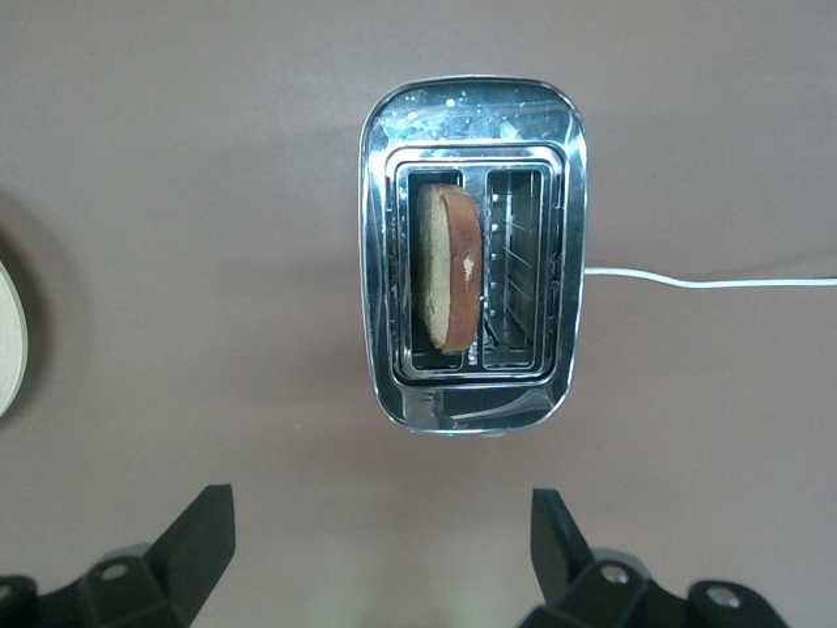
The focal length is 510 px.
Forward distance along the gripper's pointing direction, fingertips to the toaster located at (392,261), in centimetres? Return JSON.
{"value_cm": 19.3}
